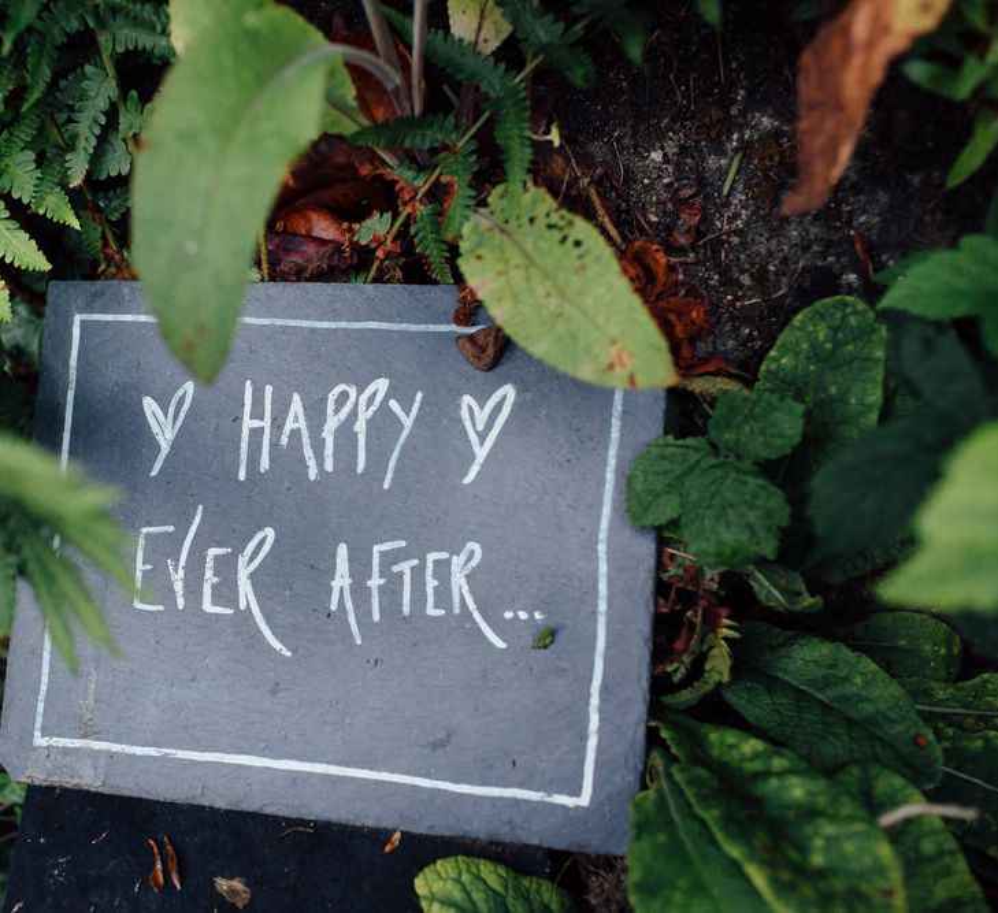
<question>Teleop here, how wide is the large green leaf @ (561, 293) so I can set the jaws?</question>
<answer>53 mm</answer>
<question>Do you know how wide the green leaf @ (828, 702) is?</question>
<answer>49 mm</answer>
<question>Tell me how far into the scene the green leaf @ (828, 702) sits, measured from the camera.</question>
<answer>510 mm</answer>
